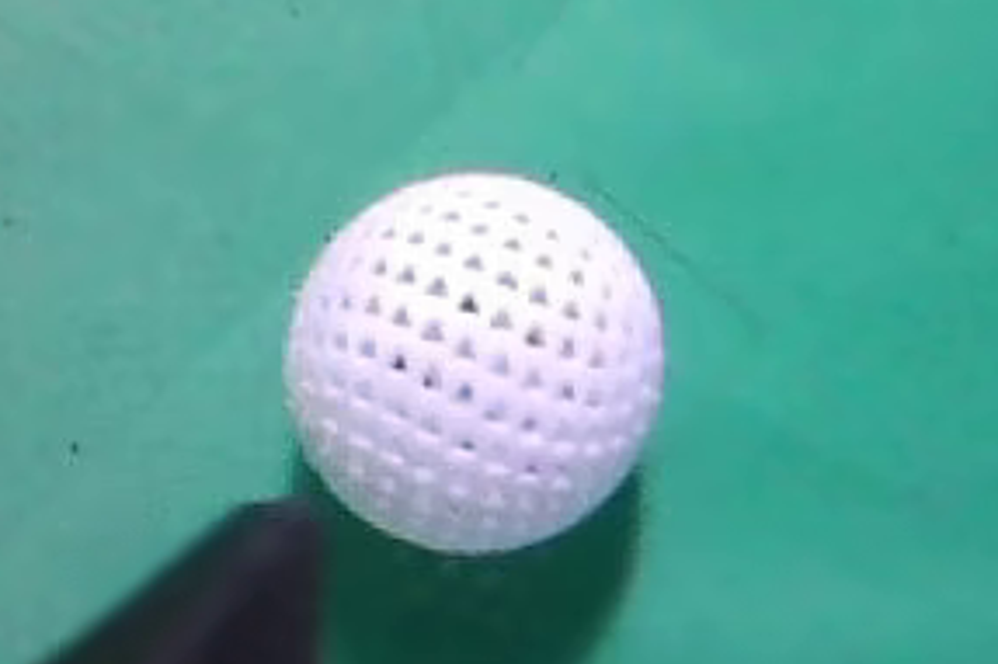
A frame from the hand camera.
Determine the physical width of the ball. About 3.8 centimeters.
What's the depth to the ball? About 16.8 centimeters.
